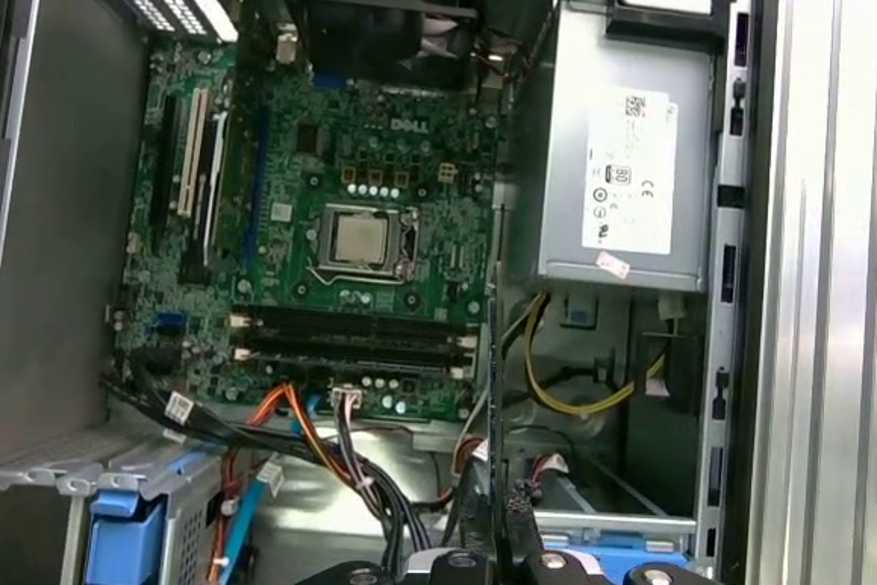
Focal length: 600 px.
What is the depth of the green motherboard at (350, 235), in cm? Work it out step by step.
Actual size: about 24.3 cm
Edge pixels: (133, 207), (488, 253)
Size in pixels = sqrt((488 - 133)^2 + (253 - 207)^2) = 358 px
Distance = focal length * actual size / size in pixels = 600 * 24.3 / 358 = 40.7 cm
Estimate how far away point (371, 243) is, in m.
0.408
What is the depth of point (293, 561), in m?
0.413
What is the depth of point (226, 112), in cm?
34.6
